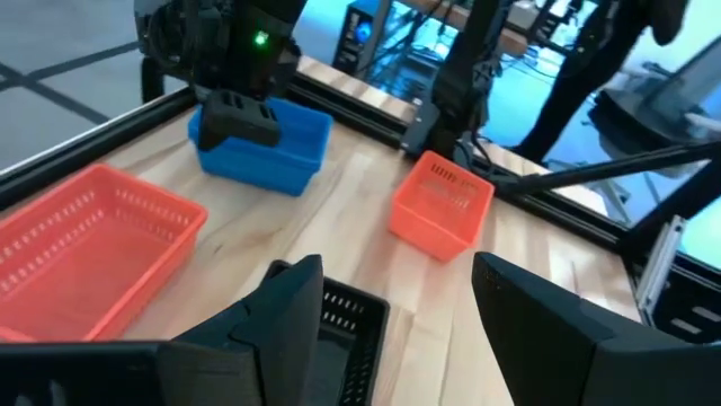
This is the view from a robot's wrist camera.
Input: what's the real distance the surface at (x=310, y=264) to the surface at (x=434, y=53)
Report lengths in centimetres.
Output: 305.2 cm
Input: The surface at (x=353, y=166) and the surface at (x=434, y=53): how much farther off is the second one? Report lengths in centimetres.
Output: 228.3 cm
Input: Determine the distance from the surface at (x=154, y=308) to the surface at (x=190, y=210). Report lengths in centimetres.
Output: 9.1 cm
